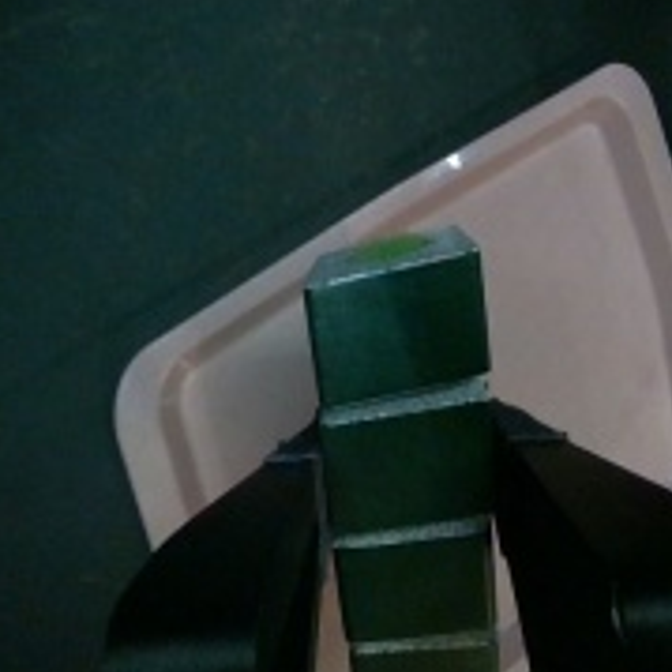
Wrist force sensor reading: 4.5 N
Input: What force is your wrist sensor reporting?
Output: 4.5 N
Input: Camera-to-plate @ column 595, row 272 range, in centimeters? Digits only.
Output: 22.9
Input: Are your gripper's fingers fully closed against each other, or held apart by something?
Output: Held apart by something
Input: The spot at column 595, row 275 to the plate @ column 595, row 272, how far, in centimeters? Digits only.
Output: 0.1
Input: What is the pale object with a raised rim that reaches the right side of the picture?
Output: A pale pinkish tray
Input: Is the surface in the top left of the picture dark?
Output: Yes
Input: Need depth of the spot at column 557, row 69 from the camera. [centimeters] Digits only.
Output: 22.3
